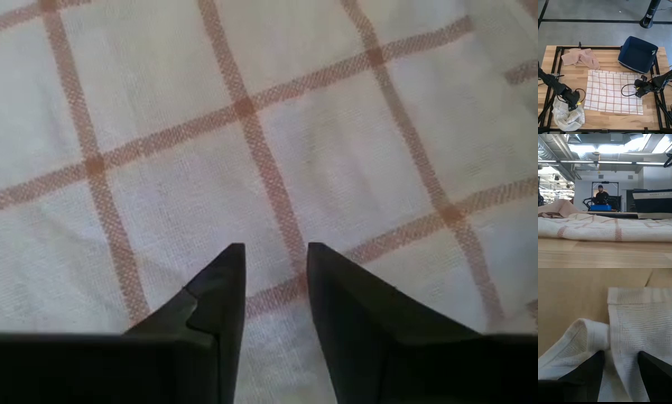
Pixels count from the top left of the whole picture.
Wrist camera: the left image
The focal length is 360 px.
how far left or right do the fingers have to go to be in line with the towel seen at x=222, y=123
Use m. left 0.020 meters
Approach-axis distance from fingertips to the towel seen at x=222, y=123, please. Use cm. 4.7 centimeters
